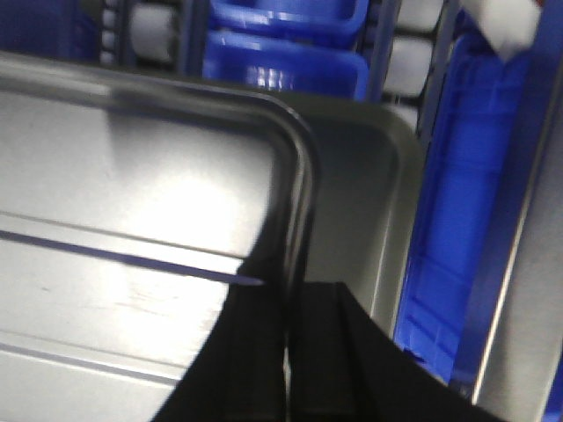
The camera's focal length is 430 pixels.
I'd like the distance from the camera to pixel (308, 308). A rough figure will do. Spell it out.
eleven centimetres
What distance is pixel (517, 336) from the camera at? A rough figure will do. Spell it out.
nineteen centimetres
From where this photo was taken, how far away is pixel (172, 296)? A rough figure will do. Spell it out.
fifteen centimetres
